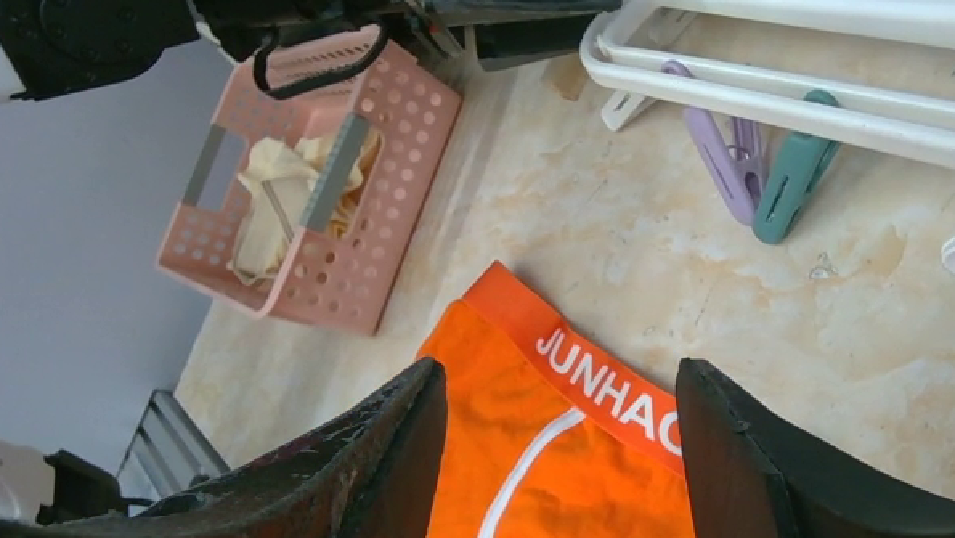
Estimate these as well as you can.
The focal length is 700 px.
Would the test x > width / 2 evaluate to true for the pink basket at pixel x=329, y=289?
No.
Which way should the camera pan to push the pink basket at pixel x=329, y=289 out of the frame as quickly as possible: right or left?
Right.
